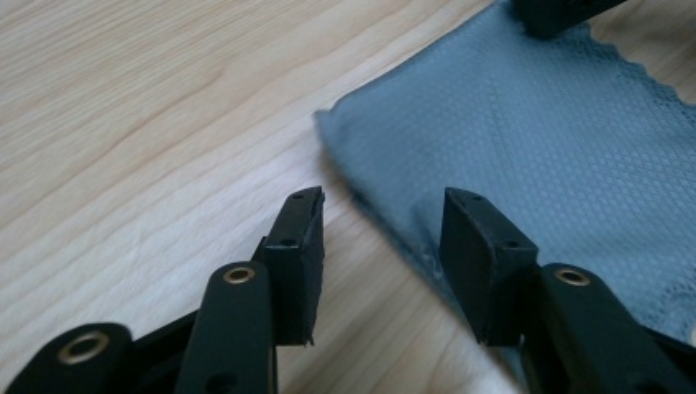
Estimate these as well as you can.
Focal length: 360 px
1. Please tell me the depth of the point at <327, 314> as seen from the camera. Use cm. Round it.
10 centimetres
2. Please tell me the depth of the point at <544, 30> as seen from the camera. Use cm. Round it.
14 centimetres
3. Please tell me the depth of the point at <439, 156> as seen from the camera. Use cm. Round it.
11 centimetres
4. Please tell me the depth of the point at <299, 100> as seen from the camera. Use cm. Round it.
13 centimetres
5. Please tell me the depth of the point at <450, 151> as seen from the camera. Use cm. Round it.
11 centimetres
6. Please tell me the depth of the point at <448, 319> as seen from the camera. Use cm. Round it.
10 centimetres
